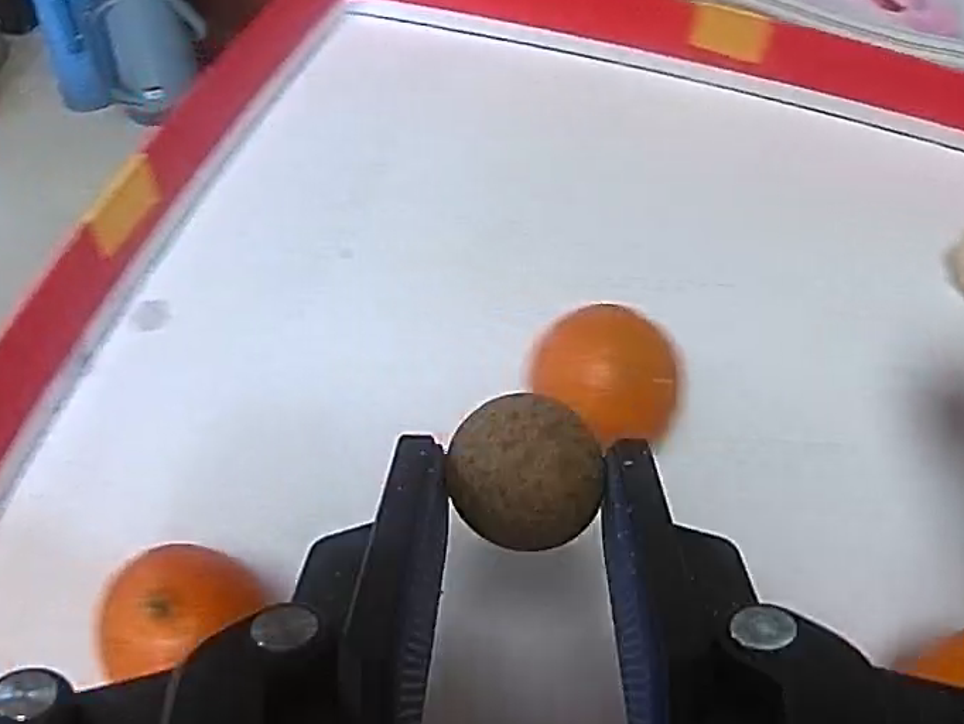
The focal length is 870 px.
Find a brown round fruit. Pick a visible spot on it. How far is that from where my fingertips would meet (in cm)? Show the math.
Where the fingertips would meet: pixel (522, 463), depth ≈ 13.1 cm
Brown round fruit: pixel (520, 456), depth ≈ 11.4 cm
Forward = object depth − fingertip depth = 11.4 − 13.1 = -1.7 cm
Right of the fingertips ≈ 0.0 cm
Down from the fingertips ≈ -0.5 cm
Straight-line distance = √(forward² + right² + down²) = √((-1.7)² + 0.0² + (-0.5)²) = 1.8 cm
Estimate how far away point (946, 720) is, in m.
0.066
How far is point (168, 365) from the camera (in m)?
0.189
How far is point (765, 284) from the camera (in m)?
0.222
